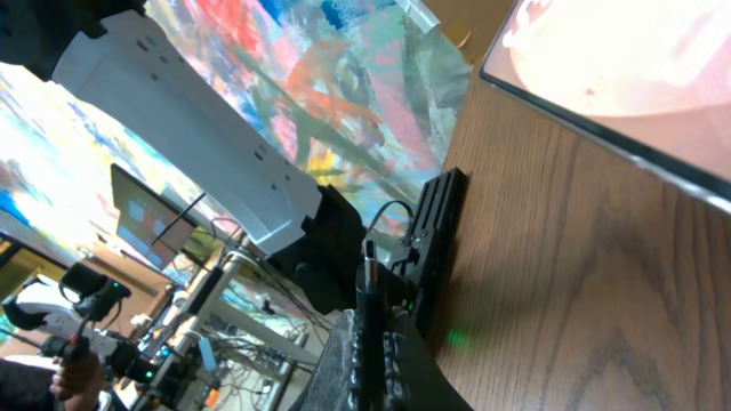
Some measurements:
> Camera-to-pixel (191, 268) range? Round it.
2.76 m
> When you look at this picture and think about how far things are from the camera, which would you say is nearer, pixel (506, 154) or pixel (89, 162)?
pixel (506, 154)
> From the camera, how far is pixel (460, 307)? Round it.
0.35 m
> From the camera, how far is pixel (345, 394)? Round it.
0.06 m
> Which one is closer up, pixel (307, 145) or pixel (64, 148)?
pixel (307, 145)
